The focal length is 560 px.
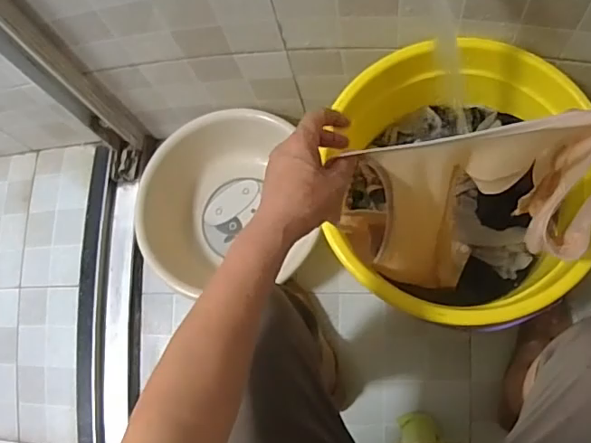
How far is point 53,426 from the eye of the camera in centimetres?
94.1

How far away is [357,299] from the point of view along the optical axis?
0.949 m

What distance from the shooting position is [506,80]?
2.349 ft

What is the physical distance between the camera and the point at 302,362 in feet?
1.758

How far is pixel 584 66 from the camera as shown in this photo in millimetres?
710

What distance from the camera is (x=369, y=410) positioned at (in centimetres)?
87.9

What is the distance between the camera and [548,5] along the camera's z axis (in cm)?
58.7

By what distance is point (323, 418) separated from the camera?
1.723 ft

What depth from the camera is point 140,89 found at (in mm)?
872
